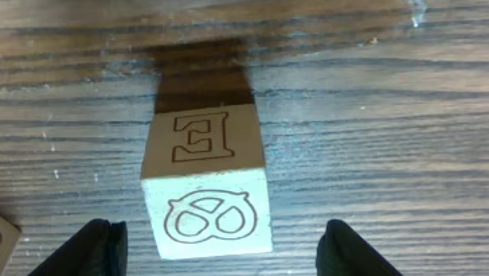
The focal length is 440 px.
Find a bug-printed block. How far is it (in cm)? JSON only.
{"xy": [203, 182], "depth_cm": 10.4}
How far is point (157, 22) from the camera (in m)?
0.116
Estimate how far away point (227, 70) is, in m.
0.123
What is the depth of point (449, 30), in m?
0.116
